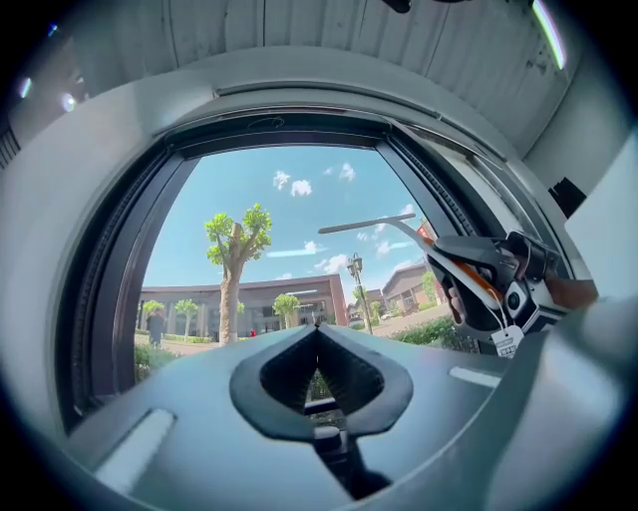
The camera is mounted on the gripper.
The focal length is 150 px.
Question: what is distance of the spot at pixel 205,154 to the camera
Roughly is fine.
Answer: 41 cm

Question: Quick one: the spot at pixel 279,120 or the spot at pixel 380,126, which is farther out from the camera?
Answer: the spot at pixel 380,126

Question: Is the gap between the camera and the spot at pixel 457,268 smaller than 6.8 cm? (Y/N)
Answer: N

Question: which one is more distant the spot at pixel 244,126 or the spot at pixel 449,254
Answer: the spot at pixel 244,126

Question: The spot at pixel 449,254 to the spot at pixel 205,154, how far? Roughly is fine.
Answer: 72 cm

